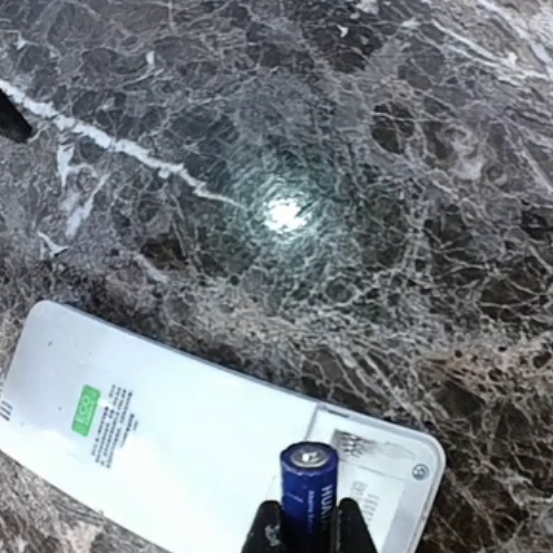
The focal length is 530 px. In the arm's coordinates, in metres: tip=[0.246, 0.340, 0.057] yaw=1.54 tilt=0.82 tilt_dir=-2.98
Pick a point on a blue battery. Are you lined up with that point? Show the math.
Blue battery: at (308, 461)
Where the gripper would land if lowered vertically: (307, 521)
Offset right in the image ≈ 0.003 m
Offset up in the image ≈ 0.013 m
Image right, in the arm's axes = (cos(yaw), sin(yaw)) = (cos(1.54), sin(1.54)) = (0.031, 1.000)
Image up, in the arm's axes = (-sin(yaw), cos(yaw)) = (-1.000, 0.031)
Move = offset right · image right + offset up · image up = 0.003 · (0.031, 1.000) + 0.013 · (-1.000, 0.031) = (-0.013, 0.003) m
Goal = tip + move = (0.246, 0.340) + (-0.013, 0.003) = (0.233, 0.343) m
Length of the move = √((-0.013)² + 0.003²) = 0.013 m
Lined up (within 0.02 m)? 0.013 < 0.02, so yes
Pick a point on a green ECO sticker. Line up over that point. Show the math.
Green ECO sticker: at (91, 397)
Where the gripper would land if lowered vertically: (307, 521)
Offset right in the image ≈ -0.072 m
Offset up in the image ≈ 0.027 m
Image right, in the arm's axes = (cos(yaw), sin(yaw)) = (cos(1.54), sin(1.54)) = (0.031, 1.000)
Image up, in the arm's axes = (-sin(yaw), cos(yaw)) = (-1.000, 0.031)
Move = offset right · image right + offset up · image up = -0.072 · (0.031, 1.000) + 0.027 · (-1.000, 0.031) = (-0.029, -0.071) m
Goal = tip + move = (0.246, 0.340) + (-0.029, -0.071) = (0.217, 0.269) m
Length of the move = √((-0.029)² + (-0.071)²) = 0.077 m
Lined up before the move (within 0.02 m)? 0.077 ≥ 0.02, so no
